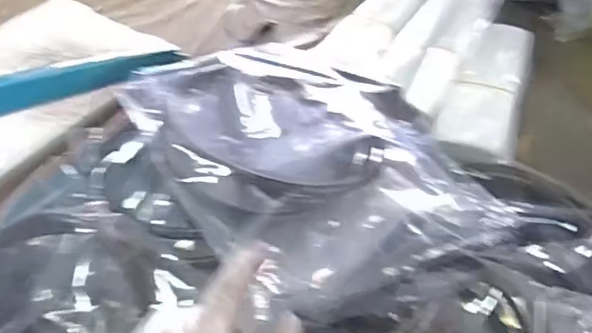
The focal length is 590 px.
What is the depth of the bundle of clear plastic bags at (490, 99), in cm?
78.1
